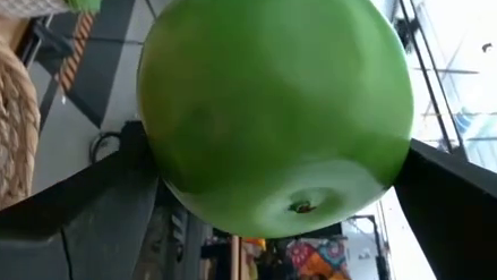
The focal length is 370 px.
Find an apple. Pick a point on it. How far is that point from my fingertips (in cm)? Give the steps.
Where the fingertips would meet: pixel (279, 148), depth ~ 10.9 cm
Apple: pixel (275, 94), depth ~ 7.7 cm
Forward = object depth - fingertip depth = 7.7 - 10.9 = -3.2 cm
Right of the fingertips ~ -0.4 cm
Down from the fingertips ~ -1.7 cm
Total distance = sqrt(forward**2 + right**2 + down**2) = sqrt((-3.2)**2 + (-0.4)**2 + (-1.7)**2) = 3.6 cm
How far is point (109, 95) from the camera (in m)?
2.569
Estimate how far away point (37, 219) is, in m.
0.059
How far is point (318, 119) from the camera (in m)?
0.078
